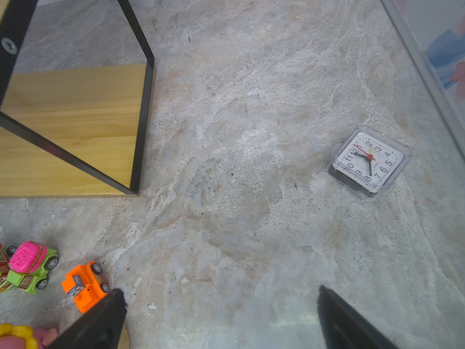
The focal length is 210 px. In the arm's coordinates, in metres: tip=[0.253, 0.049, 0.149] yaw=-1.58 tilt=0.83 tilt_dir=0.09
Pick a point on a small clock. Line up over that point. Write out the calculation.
Small clock: at (372, 158)
Where the gripper would land: (233, 280)
Gap right in the picture ≈ 0.154 m
Gap up in the picture ≈ 0.113 m
Picture right, in the arm's axes = (cos(yaw), sin(yaw)) = (cos(-1.58), sin(-1.58)) = (-0.009, -1.000)
Picture up, in the arm's axes = (-sin(yaw), cos(yaw)) = (1.000, -0.009)
Move = gap right * picture right + gap up * picture up = 0.154 * (-0.009, -1.000) + 0.113 * (1.000, -0.009) = (0.112, -0.155) m
New position = tip + move = (0.253, 0.049) + (0.112, -0.155) = (0.365, -0.106) m
Distance to move = sqrt(0.112^2 + (-0.155)^2) = 0.191 m
Lined up to begin with (within 0.02 m)? 0.191 >= 0.02, so no
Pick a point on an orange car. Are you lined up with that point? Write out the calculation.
Orange car: at (83, 285)
Where the gripper would land: (233, 280)
Gap right in the picture ≈ -0.153 m
Gap up in the picture ≈ -0.003 m
Picture right, in the arm's axes = (cos(yaw), sin(yaw)) = (cos(-1.58), sin(-1.58)) = (-0.009, -1.000)
Picture up, in the arm's axes = (-sin(yaw), cos(yaw)) = (1.000, -0.009)
Move = gap right * picture right + gap up * picture up = -0.153 * (-0.009, -1.000) + (-0.003) * (1.000, -0.009) = (-0.002, 0.153) m
New position = tip + move = (0.253, 0.049) + (-0.002, 0.153) = (0.251, 0.202) m
Distance to move = sqrt((-0.002)^2 + 0.153^2) = 0.153 m
Lined up (within 0.02 m)? 0.153 >= 0.02, so no
